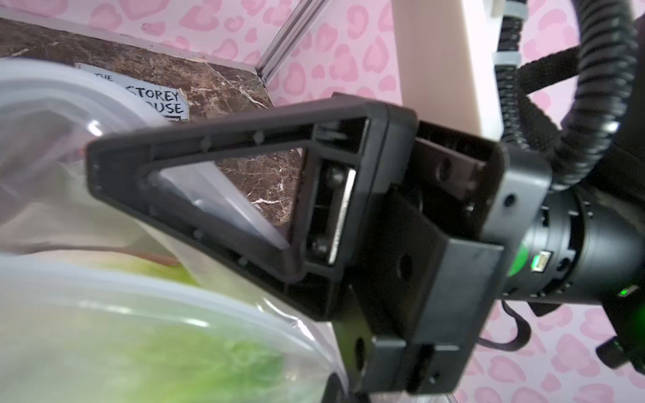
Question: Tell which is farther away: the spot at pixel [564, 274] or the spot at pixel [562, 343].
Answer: The spot at pixel [562, 343]

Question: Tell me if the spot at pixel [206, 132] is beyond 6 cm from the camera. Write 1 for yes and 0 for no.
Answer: 1

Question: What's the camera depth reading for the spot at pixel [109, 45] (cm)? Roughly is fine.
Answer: 49 cm

